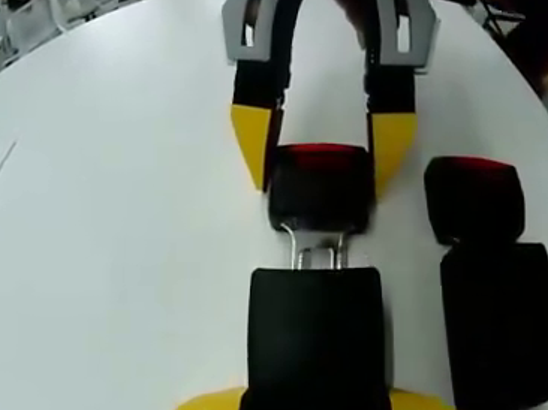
- The spot at pixel (349, 115) — depth?
- 8.3 inches.
- Estimate the real-world distance between the spot at pixel (265, 74) and the spot at pixel (80, 195).
- 6.3 inches.
- Work out how far the spot at pixel (391, 2) is from the camera's viewpoint.
- 4.7 inches.
- Need depth of the spot at pixel (80, 195) from the camera.
- 8.1 inches.
